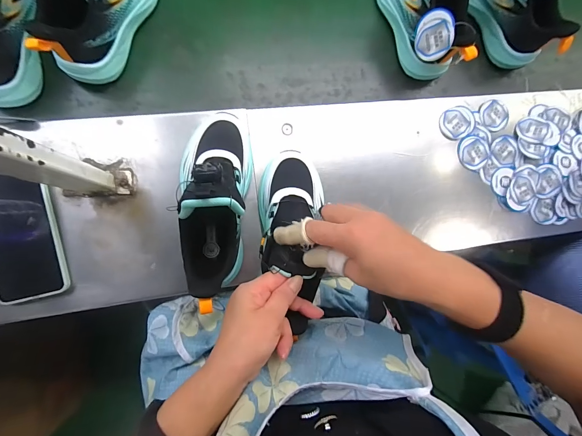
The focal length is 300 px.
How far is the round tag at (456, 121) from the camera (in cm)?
46.0
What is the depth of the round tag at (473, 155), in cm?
46.1
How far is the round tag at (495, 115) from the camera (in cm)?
46.9
